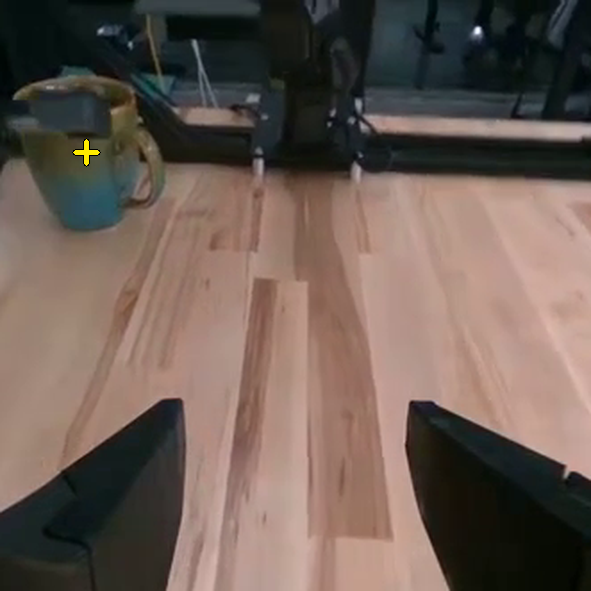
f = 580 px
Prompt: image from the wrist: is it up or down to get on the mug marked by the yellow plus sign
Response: Up

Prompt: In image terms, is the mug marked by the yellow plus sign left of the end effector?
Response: Yep

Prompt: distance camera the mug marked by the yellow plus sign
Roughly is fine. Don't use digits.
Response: Forty-six centimetres

